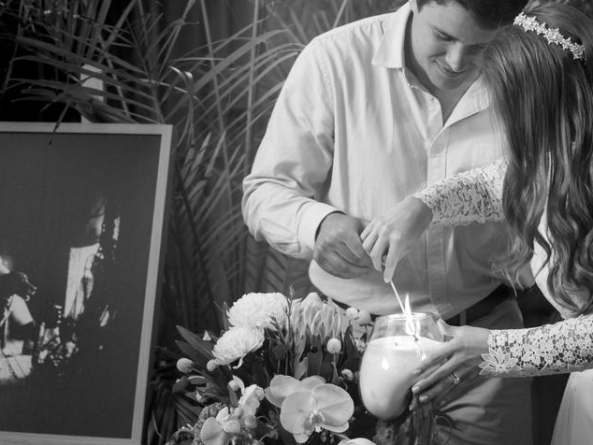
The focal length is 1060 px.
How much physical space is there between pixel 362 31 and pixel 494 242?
0.54 metres

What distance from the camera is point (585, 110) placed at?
1.65m

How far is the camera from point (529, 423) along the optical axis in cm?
233

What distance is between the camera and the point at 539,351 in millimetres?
1607

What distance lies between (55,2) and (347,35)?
886mm

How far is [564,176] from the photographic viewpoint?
165 cm

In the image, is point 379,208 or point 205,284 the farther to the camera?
point 205,284

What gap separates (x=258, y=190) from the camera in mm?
2262

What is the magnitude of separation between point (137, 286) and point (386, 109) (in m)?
0.73

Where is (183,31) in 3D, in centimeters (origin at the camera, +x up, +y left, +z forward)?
(69, 41, 381)

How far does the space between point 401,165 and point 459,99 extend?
19 centimetres

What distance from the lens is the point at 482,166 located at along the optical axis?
2104 millimetres

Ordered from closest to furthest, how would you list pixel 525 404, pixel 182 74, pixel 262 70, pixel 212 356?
pixel 212 356
pixel 525 404
pixel 182 74
pixel 262 70

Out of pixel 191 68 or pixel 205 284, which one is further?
pixel 191 68

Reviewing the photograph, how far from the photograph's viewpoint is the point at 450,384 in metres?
1.51

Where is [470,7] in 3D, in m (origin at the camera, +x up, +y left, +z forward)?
(0.42, -0.34, 2.07)

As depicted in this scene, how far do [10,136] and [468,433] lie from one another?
1.33 metres

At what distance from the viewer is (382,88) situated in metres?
2.30

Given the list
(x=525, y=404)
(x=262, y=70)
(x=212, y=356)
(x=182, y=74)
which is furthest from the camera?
(x=262, y=70)

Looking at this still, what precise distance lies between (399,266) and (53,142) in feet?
3.09

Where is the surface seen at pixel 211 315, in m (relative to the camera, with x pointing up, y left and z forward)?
(-0.26, 0.23, 2.94)

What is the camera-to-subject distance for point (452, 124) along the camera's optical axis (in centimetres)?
226

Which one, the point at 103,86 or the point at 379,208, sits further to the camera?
the point at 103,86
